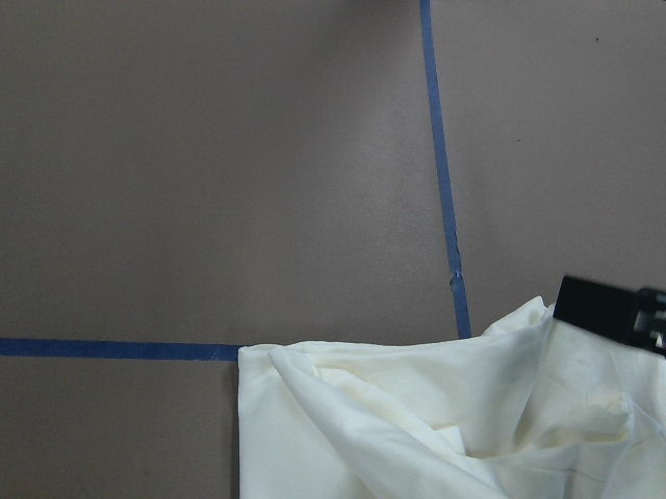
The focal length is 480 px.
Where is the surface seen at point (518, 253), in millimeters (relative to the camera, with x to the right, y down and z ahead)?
(141, 1, 369)

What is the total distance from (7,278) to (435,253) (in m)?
0.278

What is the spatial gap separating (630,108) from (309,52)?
309 millimetres

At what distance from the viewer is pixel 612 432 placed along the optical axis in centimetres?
32.7

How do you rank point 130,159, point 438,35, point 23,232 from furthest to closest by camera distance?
point 438,35, point 130,159, point 23,232

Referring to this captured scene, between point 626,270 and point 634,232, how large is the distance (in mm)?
39

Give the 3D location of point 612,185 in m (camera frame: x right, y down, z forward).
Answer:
(0.241, -0.058, 0.417)

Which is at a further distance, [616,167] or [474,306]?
[616,167]

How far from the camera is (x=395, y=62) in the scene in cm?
41.8

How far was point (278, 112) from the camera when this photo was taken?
37.3 cm

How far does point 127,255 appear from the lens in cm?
30.9

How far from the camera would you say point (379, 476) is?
0.906 ft

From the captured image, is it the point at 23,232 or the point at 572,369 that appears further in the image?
the point at 572,369

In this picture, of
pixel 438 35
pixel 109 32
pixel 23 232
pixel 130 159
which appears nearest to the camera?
pixel 23 232

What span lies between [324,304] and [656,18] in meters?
0.502

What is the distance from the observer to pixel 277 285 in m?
0.321

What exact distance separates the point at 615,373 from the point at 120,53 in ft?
1.420

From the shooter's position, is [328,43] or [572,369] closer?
[572,369]

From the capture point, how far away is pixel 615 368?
1.131 ft

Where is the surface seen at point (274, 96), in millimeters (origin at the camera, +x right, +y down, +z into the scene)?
(-46, -122, 378)

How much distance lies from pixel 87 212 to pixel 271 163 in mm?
127

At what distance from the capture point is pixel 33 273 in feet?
0.963

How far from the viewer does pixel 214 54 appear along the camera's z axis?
38.2 cm
